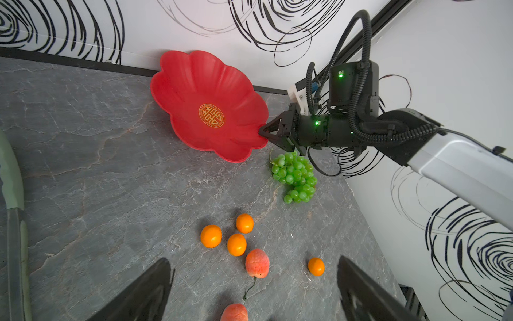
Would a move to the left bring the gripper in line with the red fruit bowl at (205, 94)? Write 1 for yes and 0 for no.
1
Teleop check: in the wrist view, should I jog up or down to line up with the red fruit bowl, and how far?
up 3cm
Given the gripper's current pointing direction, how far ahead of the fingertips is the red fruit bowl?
around 39cm
